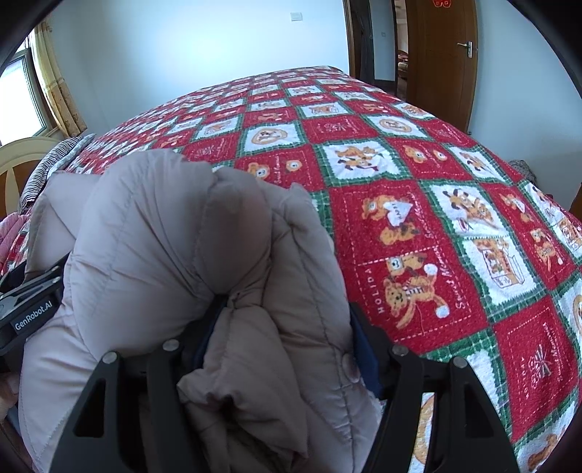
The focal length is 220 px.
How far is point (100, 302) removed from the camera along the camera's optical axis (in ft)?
0.233

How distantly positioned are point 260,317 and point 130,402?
0.066 meters

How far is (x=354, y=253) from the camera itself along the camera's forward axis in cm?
14.7

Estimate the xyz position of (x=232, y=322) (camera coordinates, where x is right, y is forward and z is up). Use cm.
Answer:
(-2.2, 8.9, -3.1)

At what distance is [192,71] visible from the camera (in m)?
1.364

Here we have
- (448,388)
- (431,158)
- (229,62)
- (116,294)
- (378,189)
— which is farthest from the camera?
(229,62)

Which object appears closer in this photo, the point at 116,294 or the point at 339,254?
the point at 116,294

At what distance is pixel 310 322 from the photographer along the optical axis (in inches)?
3.58

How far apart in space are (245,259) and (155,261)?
0.137 feet

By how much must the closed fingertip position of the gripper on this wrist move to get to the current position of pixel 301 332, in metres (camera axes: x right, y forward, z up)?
(0.006, -0.040, 0.001)

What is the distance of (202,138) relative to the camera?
1.086 feet

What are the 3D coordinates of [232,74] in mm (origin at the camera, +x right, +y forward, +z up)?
(-457, 1472, 1516)

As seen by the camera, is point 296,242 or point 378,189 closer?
point 296,242

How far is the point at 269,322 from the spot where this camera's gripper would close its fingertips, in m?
0.039

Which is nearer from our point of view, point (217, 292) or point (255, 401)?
point (255, 401)

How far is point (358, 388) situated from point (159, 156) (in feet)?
0.485

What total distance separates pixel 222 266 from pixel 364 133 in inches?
10.54

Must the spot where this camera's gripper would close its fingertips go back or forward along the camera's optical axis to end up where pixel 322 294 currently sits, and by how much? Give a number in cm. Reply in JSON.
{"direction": "back", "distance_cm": 3.3}

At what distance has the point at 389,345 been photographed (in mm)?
75

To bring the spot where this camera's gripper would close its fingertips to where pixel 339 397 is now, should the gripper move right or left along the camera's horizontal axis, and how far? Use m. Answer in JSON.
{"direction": "right", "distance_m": 0.021}

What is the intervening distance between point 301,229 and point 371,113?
0.327m

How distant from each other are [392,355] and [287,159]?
0.223 m

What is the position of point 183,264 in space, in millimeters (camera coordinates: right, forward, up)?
(-45, 92, -7)

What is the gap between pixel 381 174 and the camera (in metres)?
0.195

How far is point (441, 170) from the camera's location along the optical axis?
196 mm

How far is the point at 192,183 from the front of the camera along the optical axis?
3.70 inches

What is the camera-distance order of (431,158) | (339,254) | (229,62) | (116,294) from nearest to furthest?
(116,294)
(339,254)
(431,158)
(229,62)
